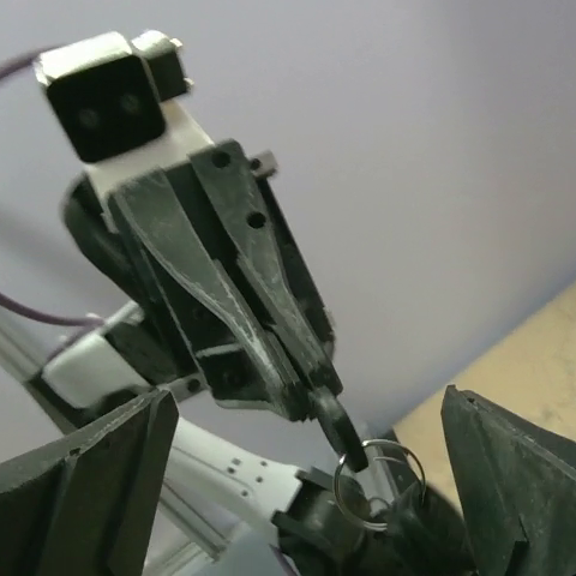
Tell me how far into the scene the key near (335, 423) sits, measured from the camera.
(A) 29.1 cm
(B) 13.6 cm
B
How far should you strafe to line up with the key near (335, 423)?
0.7 cm to the right.
